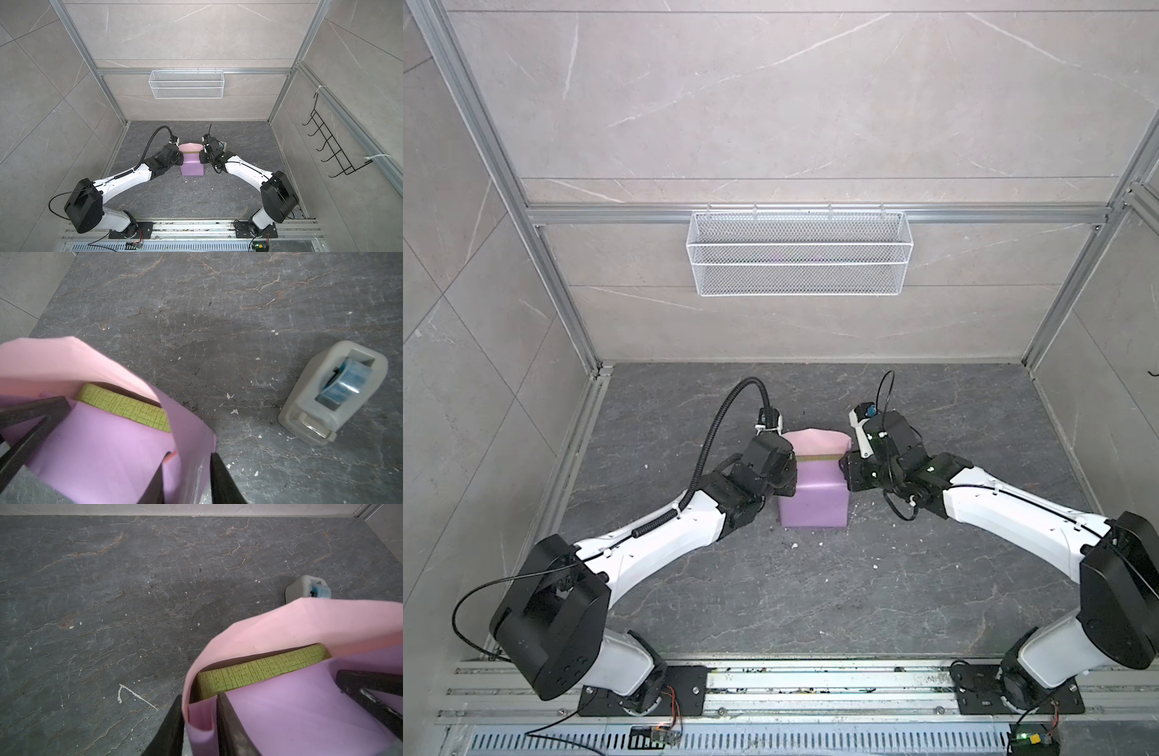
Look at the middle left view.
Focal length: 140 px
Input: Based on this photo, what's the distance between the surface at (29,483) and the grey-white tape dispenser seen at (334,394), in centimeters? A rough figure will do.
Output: I'd say 52 cm.
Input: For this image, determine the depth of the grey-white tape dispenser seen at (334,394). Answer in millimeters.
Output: It's 154 mm away.
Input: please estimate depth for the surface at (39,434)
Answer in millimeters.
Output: Around 111 mm.
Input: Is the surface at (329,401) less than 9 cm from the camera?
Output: nope
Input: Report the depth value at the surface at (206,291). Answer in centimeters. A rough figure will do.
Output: Somewhere near 30 cm.
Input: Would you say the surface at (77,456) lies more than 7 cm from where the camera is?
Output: yep
